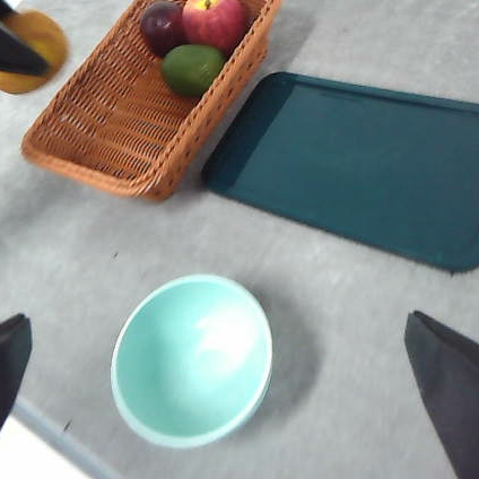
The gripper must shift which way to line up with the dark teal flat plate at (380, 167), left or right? Right.
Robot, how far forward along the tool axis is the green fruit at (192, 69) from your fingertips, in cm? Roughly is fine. Approx. 43 cm.
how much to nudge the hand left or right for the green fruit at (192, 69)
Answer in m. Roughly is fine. Left 0.03 m.
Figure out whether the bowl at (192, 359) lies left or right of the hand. Left.
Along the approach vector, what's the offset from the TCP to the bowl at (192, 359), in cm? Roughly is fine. Approx. 24 cm.
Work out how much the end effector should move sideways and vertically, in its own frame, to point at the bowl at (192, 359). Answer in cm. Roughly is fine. Left 2 cm and down 19 cm.
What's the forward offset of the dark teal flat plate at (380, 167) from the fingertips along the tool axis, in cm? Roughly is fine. Approx. 33 cm.
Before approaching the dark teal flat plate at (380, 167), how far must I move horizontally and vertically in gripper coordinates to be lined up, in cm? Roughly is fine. Right 14 cm and down 6 cm.
